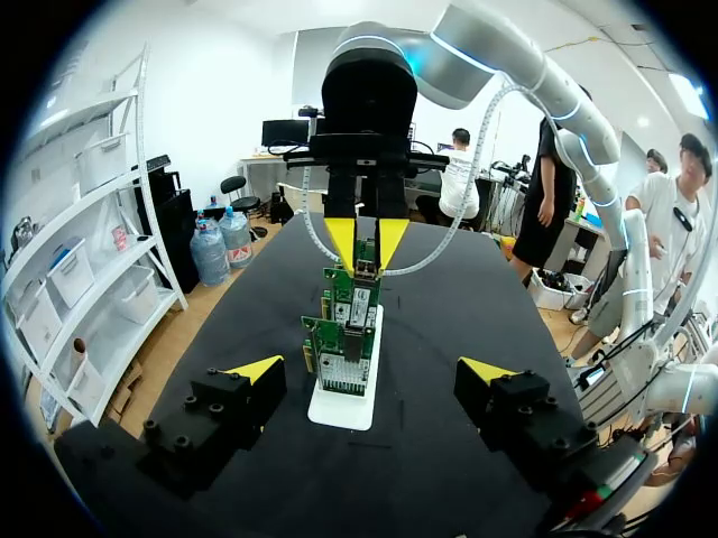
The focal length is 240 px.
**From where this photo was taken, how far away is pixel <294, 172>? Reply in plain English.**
From where the picture was taken, pixel <294, 172> is about 114.8 in away.

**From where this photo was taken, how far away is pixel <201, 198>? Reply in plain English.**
From where the picture was taken, pixel <201, 198> is about 68.9 in away.

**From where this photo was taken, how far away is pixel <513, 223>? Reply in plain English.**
From where the picture was taken, pixel <513, 223> is about 80.8 in away.

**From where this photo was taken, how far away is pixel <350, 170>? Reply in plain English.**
From where the picture was taken, pixel <350, 170> is about 7.5 in away.

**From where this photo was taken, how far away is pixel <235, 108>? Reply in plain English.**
From where the picture was taken, pixel <235, 108> is about 70.4 in away.

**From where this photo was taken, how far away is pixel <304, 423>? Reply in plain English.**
From where the picture was taken, pixel <304, 423> is about 9.6 in away.

